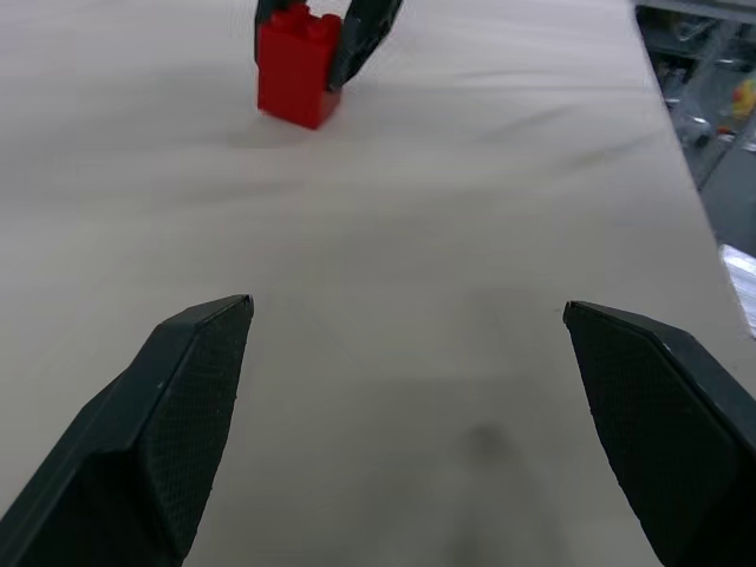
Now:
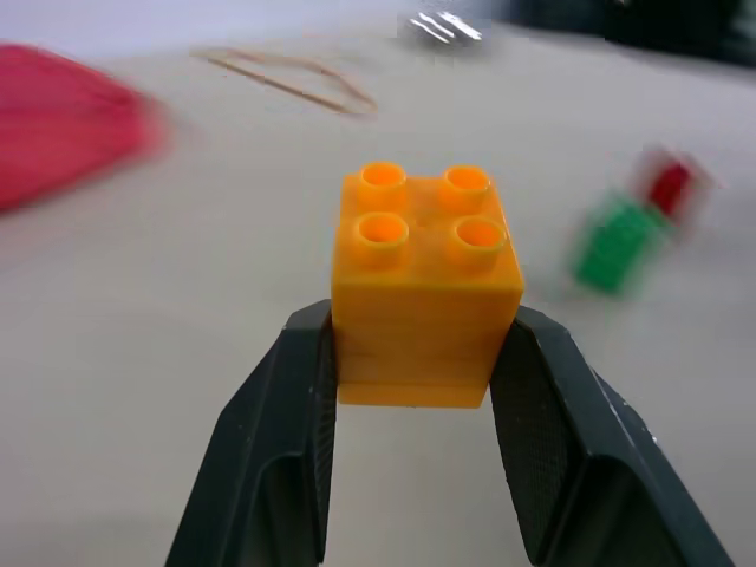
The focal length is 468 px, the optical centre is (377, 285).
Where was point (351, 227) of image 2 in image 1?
moved
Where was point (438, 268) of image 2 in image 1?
moved
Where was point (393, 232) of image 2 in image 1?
moved
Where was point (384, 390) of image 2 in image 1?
moved
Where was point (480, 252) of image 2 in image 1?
moved
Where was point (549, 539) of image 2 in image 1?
on the gripper
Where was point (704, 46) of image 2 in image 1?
out of view
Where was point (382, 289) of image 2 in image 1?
moved
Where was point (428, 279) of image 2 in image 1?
moved
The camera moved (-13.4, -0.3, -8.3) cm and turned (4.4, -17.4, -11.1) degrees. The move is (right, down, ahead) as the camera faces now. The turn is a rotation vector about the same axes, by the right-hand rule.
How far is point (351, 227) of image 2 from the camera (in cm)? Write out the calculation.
Match in image 1: it moved, so can't triangulate
Depth by eye: about 8.6 cm
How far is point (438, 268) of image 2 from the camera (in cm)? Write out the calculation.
Match in image 1: it moved, so can't triangulate
Depth by eye: about 8.0 cm
